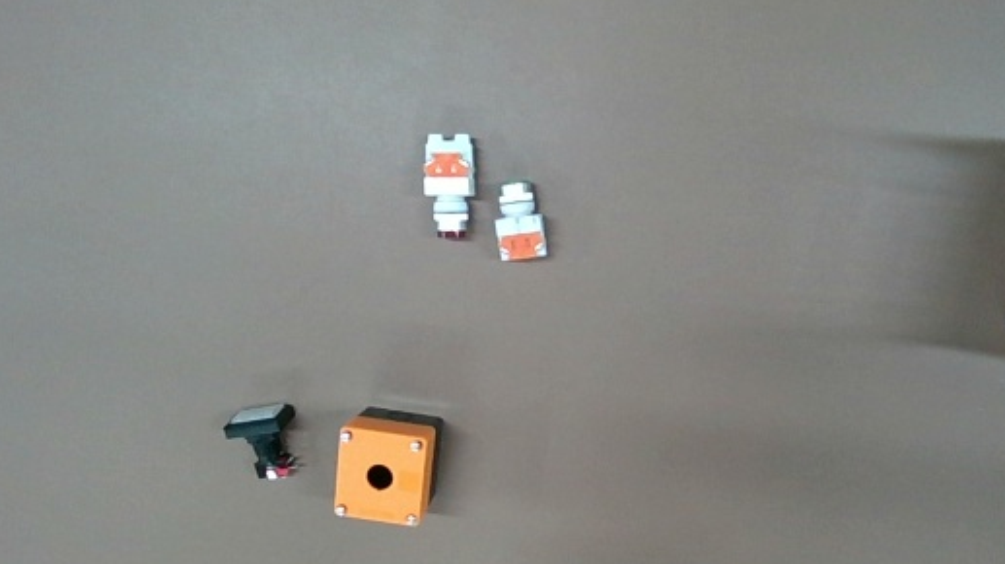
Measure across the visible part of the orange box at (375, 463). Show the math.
Real size ≈ 7.8 cm
Edges: (338, 459), (434, 471)
Size in the image = √((434 − 338)² + (471 − 459)²) = 97 px
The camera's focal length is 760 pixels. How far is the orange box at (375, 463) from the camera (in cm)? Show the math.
Distance from the camera = focal length × real size / size in the image = 760 × 7.8 / 97 = 61.1 cm
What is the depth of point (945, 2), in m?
0.598
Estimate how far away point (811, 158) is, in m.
0.622
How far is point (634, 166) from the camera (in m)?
0.625
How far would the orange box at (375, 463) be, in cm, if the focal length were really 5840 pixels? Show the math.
Distance from the camera = focal length × real size / size in the image = 5840 × 7.8 / 97 = 469.6 cm
